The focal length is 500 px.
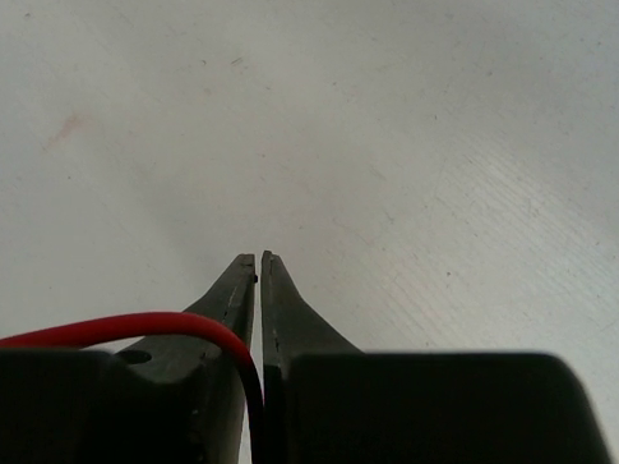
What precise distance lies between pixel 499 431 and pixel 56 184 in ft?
0.948

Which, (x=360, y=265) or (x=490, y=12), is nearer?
(x=360, y=265)

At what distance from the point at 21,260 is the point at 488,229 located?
0.247 m

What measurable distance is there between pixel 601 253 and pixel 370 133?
125 mm

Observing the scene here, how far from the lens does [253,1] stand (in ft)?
0.949

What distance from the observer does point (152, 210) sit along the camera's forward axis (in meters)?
0.265

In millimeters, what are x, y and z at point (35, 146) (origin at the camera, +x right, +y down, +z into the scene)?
(-160, -50, 279)

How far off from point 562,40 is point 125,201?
0.251m

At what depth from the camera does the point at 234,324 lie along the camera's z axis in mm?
95

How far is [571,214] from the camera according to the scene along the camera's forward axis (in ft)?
0.819

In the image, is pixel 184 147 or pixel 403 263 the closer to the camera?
pixel 403 263

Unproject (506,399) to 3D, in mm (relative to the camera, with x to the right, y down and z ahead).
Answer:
(12, 10, 32)

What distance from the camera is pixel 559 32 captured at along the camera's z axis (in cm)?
27.1

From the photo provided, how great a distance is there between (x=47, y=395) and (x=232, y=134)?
9.85 inches

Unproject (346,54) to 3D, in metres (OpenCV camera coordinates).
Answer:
(0.021, -0.099, 0.277)

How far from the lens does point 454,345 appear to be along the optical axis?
0.240 metres

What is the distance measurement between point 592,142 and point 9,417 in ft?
0.930

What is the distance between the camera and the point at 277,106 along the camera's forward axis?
0.897ft

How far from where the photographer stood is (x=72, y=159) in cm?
27.6

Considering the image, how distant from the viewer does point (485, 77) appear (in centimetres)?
26.8
